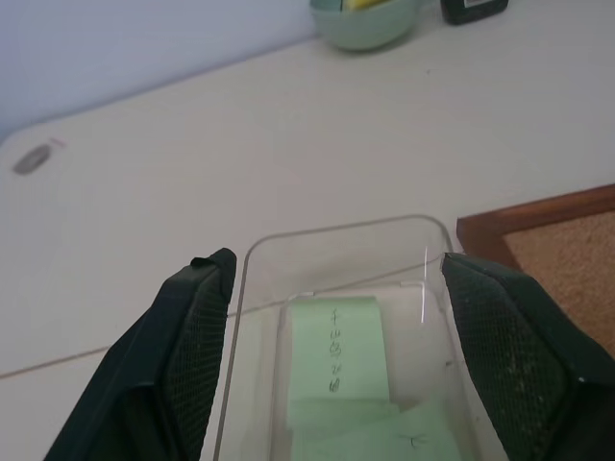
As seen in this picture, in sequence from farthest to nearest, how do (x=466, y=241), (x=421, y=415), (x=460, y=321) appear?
(x=466, y=241) → (x=421, y=415) → (x=460, y=321)

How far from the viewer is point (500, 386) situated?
7.3 cm

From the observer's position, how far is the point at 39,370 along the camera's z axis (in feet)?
0.909

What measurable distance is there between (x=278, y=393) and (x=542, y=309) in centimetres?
16.6

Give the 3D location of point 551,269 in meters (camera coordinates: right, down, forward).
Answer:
(0.130, 0.017, 0.195)

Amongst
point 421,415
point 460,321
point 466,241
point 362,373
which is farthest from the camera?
point 466,241

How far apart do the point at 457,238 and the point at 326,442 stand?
14.8cm

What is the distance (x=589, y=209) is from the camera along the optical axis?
0.692ft

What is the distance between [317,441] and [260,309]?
89 mm

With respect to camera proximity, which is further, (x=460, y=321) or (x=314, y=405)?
(x=314, y=405)

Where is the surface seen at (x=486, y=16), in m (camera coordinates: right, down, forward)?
(0.229, -0.279, 0.463)

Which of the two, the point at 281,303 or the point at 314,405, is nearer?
the point at 314,405

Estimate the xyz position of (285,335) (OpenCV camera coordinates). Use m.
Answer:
(-0.012, 0.060, 0.226)

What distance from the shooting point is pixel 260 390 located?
0.207 meters

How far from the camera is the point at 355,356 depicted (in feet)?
0.671

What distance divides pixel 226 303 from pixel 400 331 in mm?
158

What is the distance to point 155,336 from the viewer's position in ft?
0.208

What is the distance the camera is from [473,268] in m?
0.087

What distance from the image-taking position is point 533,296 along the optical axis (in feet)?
0.227

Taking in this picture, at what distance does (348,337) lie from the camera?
0.694 feet

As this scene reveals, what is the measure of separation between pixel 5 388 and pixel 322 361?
245 millimetres

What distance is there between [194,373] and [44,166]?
567 millimetres

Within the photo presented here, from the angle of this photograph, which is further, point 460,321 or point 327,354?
point 327,354
